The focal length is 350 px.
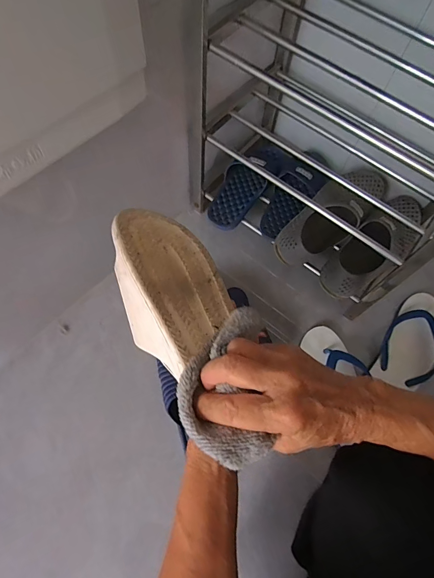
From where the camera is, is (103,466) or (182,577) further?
(103,466)

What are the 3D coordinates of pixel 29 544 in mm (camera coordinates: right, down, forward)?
(-272, 371, 513)

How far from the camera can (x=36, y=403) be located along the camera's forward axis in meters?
0.600

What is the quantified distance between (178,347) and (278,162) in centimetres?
54.2

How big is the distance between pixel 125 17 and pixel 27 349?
528 mm

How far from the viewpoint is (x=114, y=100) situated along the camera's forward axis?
0.395 m

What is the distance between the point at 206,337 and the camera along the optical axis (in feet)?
1.087

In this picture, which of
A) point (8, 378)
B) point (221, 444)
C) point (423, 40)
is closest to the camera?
point (221, 444)

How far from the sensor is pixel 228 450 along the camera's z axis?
0.795 feet

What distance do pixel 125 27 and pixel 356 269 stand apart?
46.7 cm

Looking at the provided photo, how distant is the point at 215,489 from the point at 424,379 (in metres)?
0.479

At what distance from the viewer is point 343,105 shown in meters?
0.647

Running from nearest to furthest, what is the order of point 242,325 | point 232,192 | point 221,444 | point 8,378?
point 221,444
point 242,325
point 8,378
point 232,192

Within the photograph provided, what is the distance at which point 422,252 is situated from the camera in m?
0.459

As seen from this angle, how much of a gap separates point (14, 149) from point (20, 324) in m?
0.366

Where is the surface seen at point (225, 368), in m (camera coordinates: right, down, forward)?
(0.006, 0.057, 0.255)

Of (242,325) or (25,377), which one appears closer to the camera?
(242,325)

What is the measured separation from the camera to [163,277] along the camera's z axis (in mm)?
337

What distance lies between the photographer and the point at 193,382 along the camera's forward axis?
0.922 ft

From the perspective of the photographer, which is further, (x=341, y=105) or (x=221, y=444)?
(x=341, y=105)

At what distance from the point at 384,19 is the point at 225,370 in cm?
56.3

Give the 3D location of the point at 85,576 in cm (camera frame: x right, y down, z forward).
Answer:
(-18.6, 40.9, 50.1)

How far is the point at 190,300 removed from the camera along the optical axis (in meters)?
0.343
